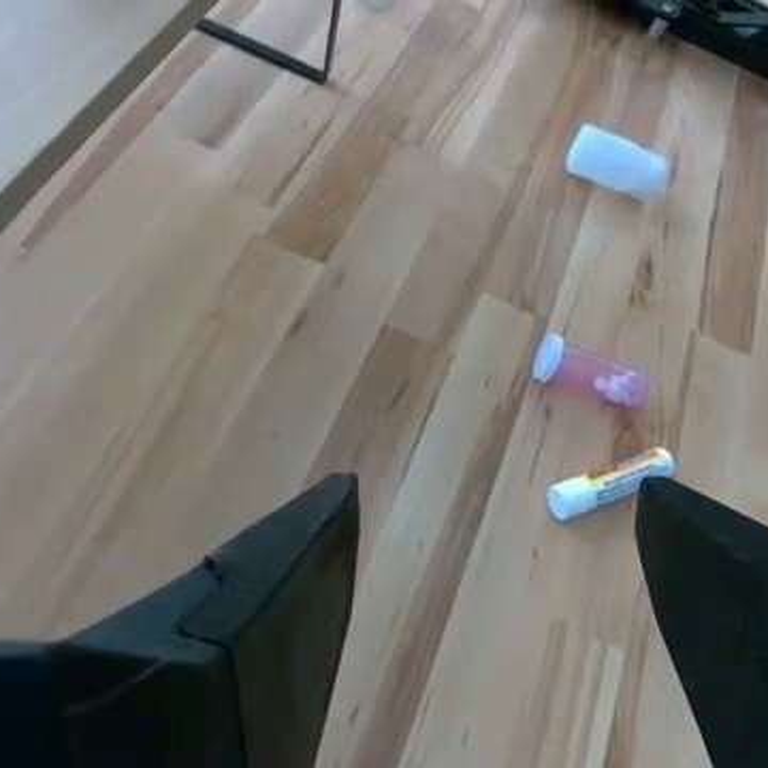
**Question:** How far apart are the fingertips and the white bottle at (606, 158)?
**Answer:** around 0.407 metres

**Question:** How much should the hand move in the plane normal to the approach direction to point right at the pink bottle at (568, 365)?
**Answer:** right: 0.058 metres and down: 0.067 metres

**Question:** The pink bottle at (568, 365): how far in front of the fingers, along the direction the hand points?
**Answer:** around 0.281 metres

